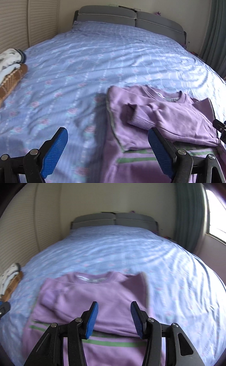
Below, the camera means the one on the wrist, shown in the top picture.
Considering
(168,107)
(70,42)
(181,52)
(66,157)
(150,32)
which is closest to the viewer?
(66,157)

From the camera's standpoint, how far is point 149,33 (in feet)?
4.294

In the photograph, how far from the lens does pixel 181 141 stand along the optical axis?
0.203 metres

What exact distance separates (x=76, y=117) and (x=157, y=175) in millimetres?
198

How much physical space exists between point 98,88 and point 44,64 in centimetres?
26.6

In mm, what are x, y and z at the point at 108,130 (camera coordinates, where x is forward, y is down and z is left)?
(212, 73, 8)

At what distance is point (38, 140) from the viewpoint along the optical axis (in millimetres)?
171

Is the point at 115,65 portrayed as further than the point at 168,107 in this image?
Yes

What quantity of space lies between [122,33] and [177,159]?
1.279m

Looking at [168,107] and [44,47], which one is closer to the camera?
[168,107]

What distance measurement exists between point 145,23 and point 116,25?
0.547 metres

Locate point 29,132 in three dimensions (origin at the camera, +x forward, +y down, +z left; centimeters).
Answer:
(18.0, 8.1, 16.7)

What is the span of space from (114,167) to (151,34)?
4.873ft

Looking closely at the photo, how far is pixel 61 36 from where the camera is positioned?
88.8cm

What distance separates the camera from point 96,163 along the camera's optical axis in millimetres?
168

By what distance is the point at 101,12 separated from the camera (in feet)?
4.916

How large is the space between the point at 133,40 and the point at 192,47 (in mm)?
1856

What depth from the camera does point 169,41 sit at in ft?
4.243

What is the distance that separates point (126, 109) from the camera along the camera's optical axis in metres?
0.251

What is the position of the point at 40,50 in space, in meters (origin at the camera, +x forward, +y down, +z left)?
(0.546, -0.243, 0.412)

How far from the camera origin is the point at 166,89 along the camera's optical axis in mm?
368

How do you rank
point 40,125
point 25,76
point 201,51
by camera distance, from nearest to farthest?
point 40,125 → point 25,76 → point 201,51

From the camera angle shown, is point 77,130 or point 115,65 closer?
point 77,130
